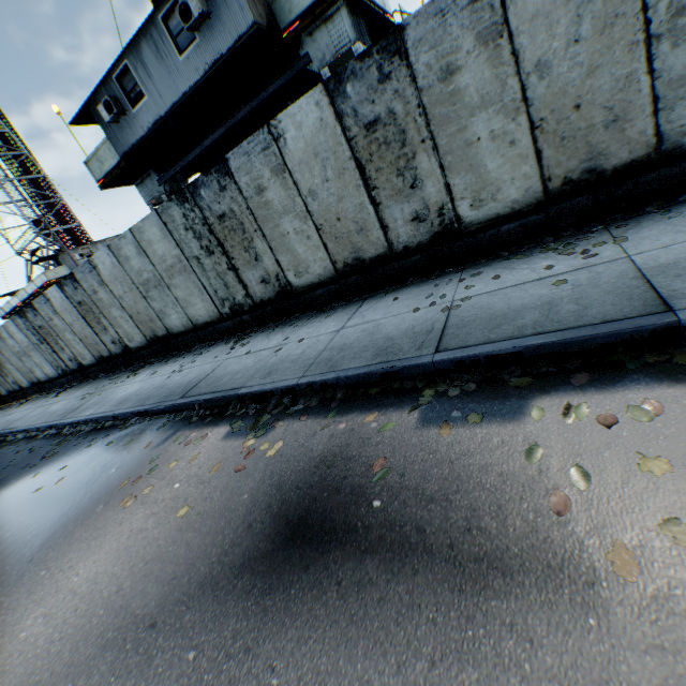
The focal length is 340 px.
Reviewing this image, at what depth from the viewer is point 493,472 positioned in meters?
2.31

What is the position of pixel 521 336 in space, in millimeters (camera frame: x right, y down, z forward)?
(1673, -65, 3215)

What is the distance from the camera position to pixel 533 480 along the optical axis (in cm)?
213

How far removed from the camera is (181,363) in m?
8.63

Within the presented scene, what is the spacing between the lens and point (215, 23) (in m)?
8.67

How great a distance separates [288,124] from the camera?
5.80 metres

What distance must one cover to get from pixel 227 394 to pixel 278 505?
2734 millimetres

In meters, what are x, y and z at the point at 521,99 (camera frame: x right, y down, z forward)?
(2.34, -3.19, 4.49)

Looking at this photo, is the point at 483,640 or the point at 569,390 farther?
the point at 569,390

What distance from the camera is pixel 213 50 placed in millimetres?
9031

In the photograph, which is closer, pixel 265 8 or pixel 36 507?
pixel 36 507

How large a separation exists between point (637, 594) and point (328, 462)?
2.18m

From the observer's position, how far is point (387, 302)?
5840 mm

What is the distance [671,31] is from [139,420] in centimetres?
953

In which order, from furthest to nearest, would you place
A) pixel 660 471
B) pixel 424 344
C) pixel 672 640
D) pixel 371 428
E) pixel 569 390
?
pixel 424 344 → pixel 371 428 → pixel 569 390 → pixel 660 471 → pixel 672 640

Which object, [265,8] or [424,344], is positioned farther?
[265,8]

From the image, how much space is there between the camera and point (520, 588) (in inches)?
66.0

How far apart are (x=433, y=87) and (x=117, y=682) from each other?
6832 millimetres

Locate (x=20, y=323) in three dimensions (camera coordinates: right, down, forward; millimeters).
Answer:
(-12905, -794, 13742)

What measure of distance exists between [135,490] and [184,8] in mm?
10958

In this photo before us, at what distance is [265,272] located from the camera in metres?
7.61

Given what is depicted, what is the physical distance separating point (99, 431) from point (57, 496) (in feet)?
7.84

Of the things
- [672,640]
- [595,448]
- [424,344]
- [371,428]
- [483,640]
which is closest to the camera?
[672,640]
